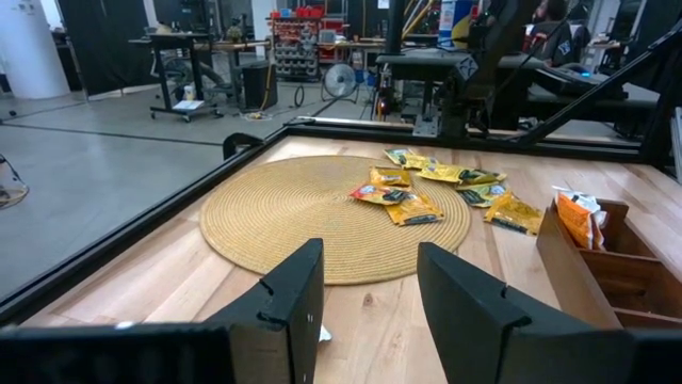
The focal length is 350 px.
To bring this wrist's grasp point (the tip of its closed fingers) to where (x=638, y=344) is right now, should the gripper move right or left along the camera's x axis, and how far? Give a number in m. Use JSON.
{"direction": "right", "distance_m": 0.021}

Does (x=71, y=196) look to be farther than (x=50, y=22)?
No

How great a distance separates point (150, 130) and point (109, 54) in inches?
58.23

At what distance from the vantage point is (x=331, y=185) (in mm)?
510

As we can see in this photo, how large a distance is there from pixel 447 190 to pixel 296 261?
443 millimetres

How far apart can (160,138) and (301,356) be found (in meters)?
3.058

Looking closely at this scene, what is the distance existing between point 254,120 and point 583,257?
118.77 inches

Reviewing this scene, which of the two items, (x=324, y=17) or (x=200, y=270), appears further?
(x=324, y=17)

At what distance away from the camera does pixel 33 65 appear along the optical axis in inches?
139.63

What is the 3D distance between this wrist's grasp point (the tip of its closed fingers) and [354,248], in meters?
0.271

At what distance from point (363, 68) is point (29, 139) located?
289.9cm

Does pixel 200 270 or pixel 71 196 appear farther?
pixel 71 196

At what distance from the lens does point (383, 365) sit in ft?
0.819

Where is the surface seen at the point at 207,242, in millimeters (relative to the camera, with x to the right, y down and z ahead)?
(-152, 52, 382)

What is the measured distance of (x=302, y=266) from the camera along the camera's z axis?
85 mm

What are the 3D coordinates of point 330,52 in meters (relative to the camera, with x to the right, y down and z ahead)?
(-0.143, -1.532, 3.701)

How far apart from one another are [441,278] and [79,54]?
4575 mm

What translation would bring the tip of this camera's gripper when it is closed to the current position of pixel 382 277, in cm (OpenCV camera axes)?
(2.7, 6.1, 22.5)

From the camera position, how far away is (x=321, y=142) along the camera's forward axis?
681mm

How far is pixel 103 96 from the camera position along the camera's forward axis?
372.7 cm

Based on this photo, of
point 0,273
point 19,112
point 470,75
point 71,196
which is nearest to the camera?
point 470,75

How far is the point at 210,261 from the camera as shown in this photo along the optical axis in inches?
13.90

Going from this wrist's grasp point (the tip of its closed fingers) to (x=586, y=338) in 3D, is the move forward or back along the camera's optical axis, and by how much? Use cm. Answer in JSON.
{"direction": "back", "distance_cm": 6.6}

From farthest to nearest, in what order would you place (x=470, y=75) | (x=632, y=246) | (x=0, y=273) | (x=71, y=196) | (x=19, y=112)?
(x=19, y=112)
(x=71, y=196)
(x=0, y=273)
(x=470, y=75)
(x=632, y=246)

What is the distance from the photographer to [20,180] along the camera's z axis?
2.046 m

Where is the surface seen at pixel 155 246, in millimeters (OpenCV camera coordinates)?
(-207, 56, 375)

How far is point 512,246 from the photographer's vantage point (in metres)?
0.381
